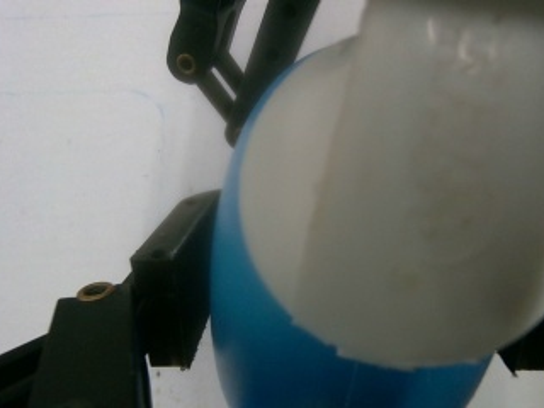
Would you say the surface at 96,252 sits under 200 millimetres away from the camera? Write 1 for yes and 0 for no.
0
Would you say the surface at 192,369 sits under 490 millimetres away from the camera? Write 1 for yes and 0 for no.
1
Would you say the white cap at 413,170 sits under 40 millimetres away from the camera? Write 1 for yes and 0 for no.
0
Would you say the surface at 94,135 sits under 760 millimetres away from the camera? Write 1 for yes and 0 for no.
1
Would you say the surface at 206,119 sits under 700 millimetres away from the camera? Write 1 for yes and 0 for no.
1
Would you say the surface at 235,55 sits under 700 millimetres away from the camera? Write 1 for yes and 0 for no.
1
